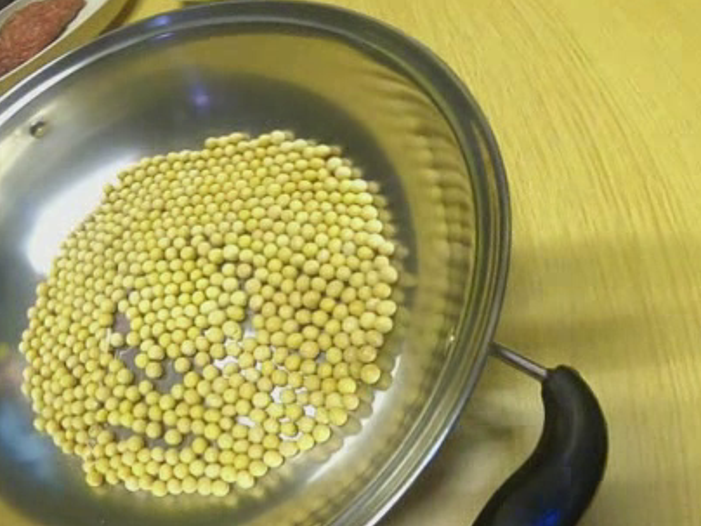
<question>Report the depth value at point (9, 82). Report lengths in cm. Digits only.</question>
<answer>35.7</answer>
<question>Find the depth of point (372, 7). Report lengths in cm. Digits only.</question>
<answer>34.0</answer>
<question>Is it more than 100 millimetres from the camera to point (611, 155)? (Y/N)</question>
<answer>Y</answer>
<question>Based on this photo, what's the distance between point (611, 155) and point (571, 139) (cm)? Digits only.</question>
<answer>2.1</answer>
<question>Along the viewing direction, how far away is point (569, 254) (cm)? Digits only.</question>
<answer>21.7</answer>
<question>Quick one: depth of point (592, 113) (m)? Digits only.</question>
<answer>0.255</answer>
